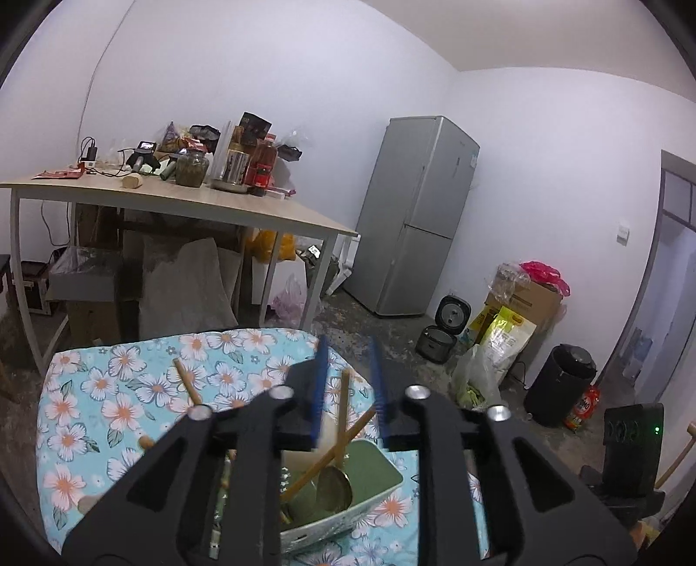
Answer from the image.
- Looking at this photo, what's the depth of the spot at (485, 370)?
1. 0.24m
2. 0.53m
3. 1.16m
4. 2.54m
- 3.
- In the actual world, the spot at (318, 308) is how far from the spot at (432, 340)?
1. 1.61m
2. 3.09m
3. 0.84m
4. 0.44m
- 3.
- Which is closer to the camera if you compare the spot at (313, 182) and the spot at (432, 340)?
1. the spot at (432, 340)
2. the spot at (313, 182)
- 1.
- Distance of the spot at (324, 503) from the lens?
1. 0.26m
2. 0.14m
- 2.
- What is the Euclidean distance between the spot at (450, 133) and the spot at (546, 253)?
1. 1.16m
2. 2.30m
- 1.
- dist the spot at (324, 503) to the spot at (485, 370)?
1. 4.98m
2. 1.27m
3. 2.52m
- 2.
- So how far away from us is the spot at (546, 253) in this picture?
1. 1.60m
2. 3.50m
- 1.
- Say the depth of the spot at (450, 133).
1. 1.73m
2. 1.02m
- 1.
